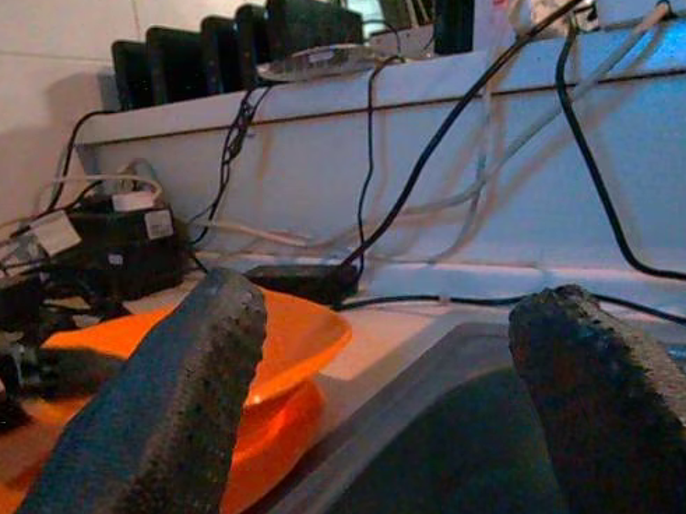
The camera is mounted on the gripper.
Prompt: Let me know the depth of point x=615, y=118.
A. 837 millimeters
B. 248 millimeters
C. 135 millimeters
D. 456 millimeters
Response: D. 456 millimeters

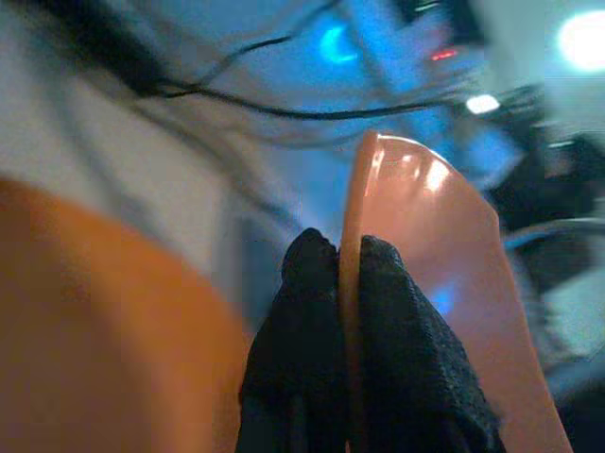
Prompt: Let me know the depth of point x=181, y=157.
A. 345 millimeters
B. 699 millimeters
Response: A. 345 millimeters

